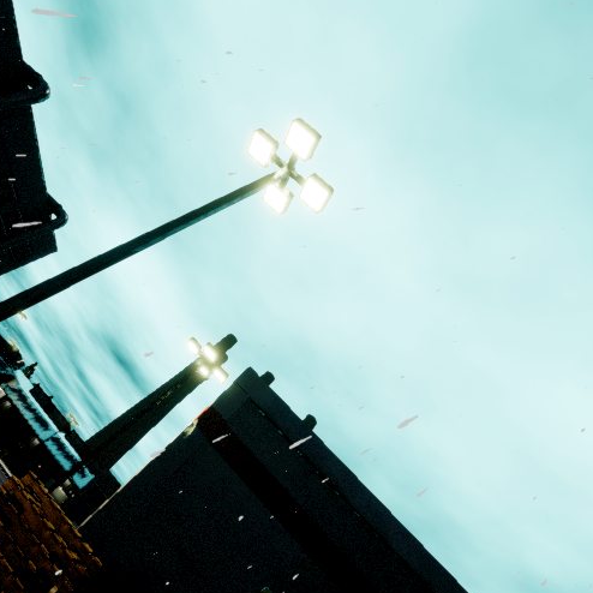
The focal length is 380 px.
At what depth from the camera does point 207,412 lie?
16293 millimetres

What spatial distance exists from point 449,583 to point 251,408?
10222 mm

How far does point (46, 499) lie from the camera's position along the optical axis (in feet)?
21.5

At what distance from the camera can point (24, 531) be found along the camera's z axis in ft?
20.6

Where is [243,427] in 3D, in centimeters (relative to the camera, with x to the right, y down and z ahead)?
(-231, 545, 1670)

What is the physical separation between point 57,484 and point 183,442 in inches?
167

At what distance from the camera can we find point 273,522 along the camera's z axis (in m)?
15.3

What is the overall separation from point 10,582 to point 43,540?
570 millimetres

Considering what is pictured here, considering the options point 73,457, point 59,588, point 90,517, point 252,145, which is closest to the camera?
point 59,588

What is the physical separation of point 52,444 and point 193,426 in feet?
225

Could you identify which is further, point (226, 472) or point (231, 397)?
point (231, 397)

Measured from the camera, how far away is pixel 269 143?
8823 mm

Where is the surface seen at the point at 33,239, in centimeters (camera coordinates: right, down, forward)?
(-2646, -583, 3747)

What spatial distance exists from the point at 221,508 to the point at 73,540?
9.35 meters

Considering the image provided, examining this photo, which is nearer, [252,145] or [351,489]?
[252,145]

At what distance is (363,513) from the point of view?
16.4m

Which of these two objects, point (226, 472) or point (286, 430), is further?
point (286, 430)

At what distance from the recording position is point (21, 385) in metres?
75.3

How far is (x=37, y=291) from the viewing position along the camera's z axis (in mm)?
5371

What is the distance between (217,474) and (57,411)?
258 feet

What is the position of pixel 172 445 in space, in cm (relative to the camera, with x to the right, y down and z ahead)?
(-482, 565, 1519)

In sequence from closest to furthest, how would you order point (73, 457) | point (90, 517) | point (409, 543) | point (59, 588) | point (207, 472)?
1. point (59, 588)
2. point (90, 517)
3. point (207, 472)
4. point (409, 543)
5. point (73, 457)

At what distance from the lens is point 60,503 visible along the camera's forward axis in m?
68.8
